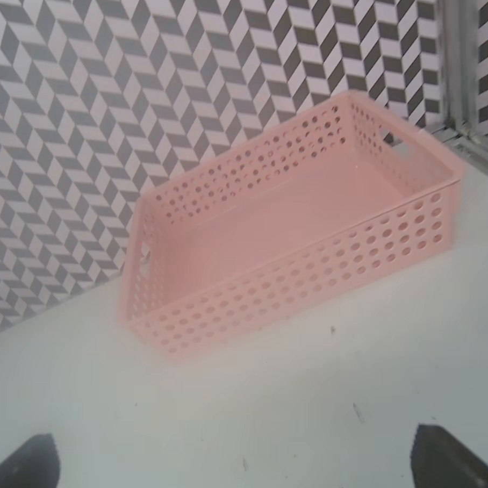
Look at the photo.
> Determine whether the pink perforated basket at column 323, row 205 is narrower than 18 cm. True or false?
false
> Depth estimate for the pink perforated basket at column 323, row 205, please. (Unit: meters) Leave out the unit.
0.45
